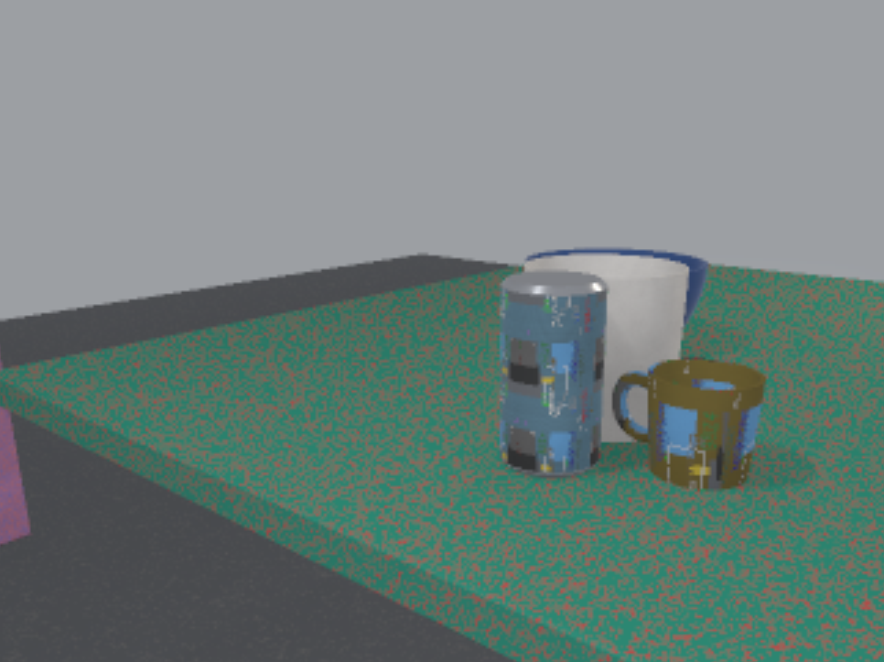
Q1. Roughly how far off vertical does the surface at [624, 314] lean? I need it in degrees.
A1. approx. 2°

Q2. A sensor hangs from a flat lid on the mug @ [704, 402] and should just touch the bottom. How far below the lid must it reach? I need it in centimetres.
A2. approx. 6.1 cm

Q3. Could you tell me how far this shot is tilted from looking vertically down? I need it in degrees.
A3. approx. 77°

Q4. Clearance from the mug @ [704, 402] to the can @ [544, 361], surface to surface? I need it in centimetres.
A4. approx. 1.2 cm

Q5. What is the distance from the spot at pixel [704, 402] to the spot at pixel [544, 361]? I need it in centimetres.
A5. approx. 9.6 cm

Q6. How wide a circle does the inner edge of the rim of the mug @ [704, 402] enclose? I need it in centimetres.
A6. approx. 6.5 cm

